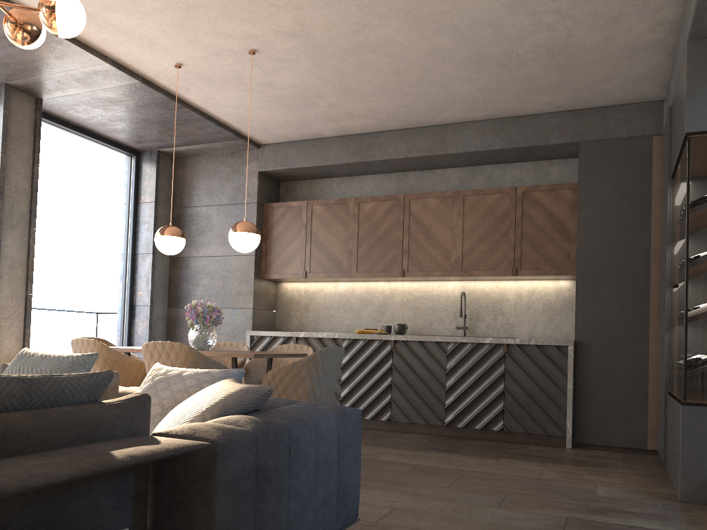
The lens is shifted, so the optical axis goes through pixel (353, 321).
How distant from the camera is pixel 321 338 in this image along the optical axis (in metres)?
6.38

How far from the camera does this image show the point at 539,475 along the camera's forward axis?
4.17 metres

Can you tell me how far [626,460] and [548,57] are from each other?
3188mm

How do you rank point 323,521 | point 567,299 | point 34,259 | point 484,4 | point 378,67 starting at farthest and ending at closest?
point 567,299 → point 34,259 → point 378,67 → point 484,4 → point 323,521

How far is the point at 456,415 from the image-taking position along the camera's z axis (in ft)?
18.9

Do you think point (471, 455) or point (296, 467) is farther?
point (471, 455)

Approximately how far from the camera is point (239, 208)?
6941 millimetres

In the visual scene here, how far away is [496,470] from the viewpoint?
4.31 metres

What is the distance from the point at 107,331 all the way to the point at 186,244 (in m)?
1.35

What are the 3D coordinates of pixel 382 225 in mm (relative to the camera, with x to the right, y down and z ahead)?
(308, -1003, 6395)

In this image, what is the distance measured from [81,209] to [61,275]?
0.76 meters

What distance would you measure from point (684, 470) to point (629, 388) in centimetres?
175

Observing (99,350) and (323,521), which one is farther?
(99,350)

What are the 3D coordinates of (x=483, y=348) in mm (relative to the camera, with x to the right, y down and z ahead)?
(1219, 256, 5710)

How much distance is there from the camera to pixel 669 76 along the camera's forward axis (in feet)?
15.8

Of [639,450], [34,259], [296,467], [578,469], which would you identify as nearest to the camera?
[296,467]

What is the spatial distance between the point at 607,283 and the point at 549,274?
539mm

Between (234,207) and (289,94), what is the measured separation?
1.88 m

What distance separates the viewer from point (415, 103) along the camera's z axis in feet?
18.2

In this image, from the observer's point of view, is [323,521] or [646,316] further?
[646,316]

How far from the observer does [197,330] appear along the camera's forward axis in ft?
15.1

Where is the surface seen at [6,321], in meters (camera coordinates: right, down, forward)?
(-3.05, 0.01, 5.36)

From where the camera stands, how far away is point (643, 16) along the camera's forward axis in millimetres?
3970
